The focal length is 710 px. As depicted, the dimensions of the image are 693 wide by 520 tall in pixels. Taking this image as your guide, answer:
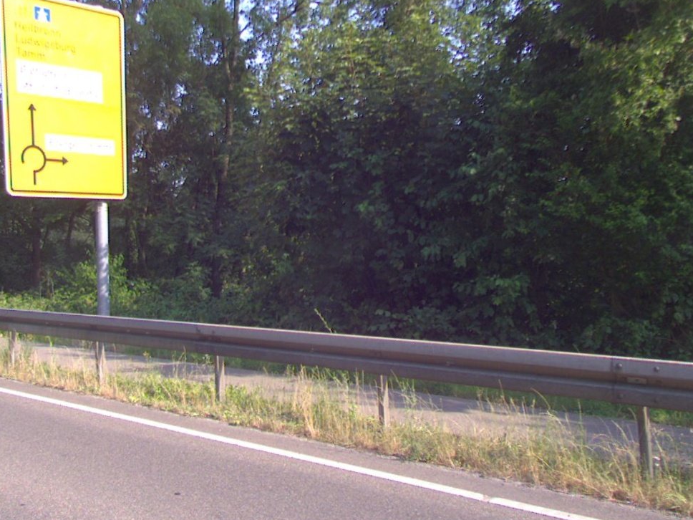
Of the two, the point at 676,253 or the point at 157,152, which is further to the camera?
the point at 157,152

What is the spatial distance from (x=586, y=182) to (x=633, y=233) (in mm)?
786

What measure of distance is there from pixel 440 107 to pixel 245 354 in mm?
4822

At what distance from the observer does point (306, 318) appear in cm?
1110

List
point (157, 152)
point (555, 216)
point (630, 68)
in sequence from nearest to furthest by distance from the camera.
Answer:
point (630, 68), point (555, 216), point (157, 152)

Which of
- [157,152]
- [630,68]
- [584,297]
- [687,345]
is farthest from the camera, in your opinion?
[157,152]

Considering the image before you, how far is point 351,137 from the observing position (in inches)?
408

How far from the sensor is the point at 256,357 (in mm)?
6795

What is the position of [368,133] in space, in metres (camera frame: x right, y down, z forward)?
(0.28, -1.70, 10.02)

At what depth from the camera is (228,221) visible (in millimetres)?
23794

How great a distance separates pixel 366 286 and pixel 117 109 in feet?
18.6

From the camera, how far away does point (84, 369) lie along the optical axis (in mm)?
9709

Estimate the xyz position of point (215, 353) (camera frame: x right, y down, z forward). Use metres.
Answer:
(-1.33, 0.92, 7.12)

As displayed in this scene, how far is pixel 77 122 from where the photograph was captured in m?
11.9

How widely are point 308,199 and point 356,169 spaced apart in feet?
6.08

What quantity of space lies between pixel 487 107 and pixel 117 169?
652 cm

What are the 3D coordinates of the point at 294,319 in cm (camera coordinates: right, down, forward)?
(-85, 91, 1144)

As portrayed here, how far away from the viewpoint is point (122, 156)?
498 inches

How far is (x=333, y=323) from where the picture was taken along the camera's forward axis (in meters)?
11.5

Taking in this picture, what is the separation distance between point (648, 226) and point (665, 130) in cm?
108

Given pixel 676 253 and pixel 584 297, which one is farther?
pixel 584 297

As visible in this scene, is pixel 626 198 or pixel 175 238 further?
pixel 175 238

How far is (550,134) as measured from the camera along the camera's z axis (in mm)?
8738
